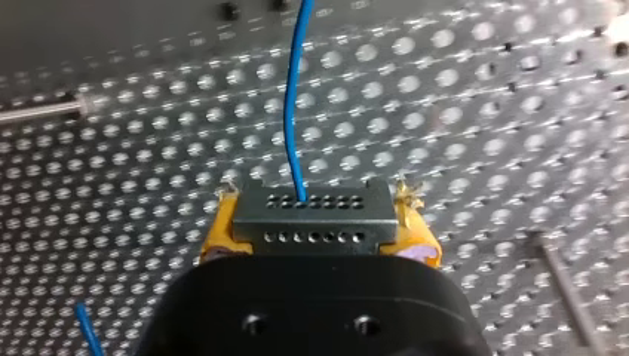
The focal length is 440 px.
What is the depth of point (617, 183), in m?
0.231
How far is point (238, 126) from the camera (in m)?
0.279
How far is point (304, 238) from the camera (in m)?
0.115
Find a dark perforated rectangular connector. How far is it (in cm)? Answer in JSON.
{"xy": [343, 223], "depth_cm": 11.2}
